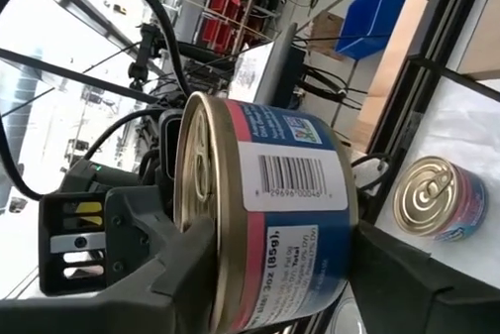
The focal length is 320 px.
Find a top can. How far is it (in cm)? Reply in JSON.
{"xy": [427, 197], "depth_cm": 32.5}
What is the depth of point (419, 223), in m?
0.324
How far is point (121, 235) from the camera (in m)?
0.171
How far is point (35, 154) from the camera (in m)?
3.464
